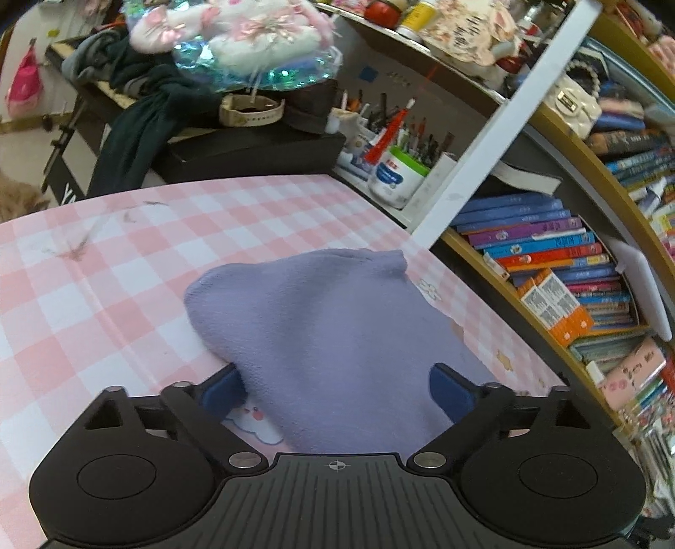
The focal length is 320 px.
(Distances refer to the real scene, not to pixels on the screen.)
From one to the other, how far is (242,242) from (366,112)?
0.56 m

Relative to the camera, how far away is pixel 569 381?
0.50m

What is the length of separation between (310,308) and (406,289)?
10.8 cm

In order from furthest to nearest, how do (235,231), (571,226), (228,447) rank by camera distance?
(571,226) > (235,231) > (228,447)

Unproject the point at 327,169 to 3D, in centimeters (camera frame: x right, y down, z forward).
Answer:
(-1.9, -21.7, 52.8)

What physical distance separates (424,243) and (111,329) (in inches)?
18.54

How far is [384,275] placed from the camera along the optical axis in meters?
0.25

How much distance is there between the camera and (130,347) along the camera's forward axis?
0.427ft

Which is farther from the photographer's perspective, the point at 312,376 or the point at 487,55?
the point at 487,55

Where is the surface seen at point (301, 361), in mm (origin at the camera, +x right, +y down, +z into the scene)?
(-18, 34, 152)

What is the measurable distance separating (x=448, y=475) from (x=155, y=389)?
0.13 m

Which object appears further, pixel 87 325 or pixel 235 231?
pixel 235 231

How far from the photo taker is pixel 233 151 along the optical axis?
324mm

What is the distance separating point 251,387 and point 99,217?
0.16 m

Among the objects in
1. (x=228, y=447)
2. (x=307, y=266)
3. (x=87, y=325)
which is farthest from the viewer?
(x=307, y=266)

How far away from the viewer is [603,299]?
1.531 feet

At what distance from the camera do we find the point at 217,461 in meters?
0.06

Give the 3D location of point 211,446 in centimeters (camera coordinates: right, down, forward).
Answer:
(-3.1, 3.7, 6.5)

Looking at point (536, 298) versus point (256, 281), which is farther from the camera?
point (536, 298)

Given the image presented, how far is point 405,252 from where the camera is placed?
44.0 cm

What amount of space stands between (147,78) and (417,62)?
21.33 inches

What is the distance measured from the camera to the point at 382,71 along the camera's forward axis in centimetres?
68.0

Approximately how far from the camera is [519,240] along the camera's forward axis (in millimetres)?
515
